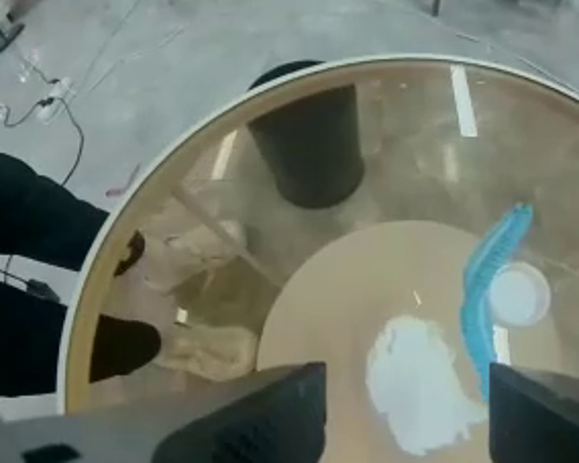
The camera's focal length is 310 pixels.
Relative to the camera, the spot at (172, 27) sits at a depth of 128 cm.
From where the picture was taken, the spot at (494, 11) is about 88 cm away.
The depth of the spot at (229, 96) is 96 cm.
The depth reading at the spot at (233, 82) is 98 cm.
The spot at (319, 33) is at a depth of 100 cm.
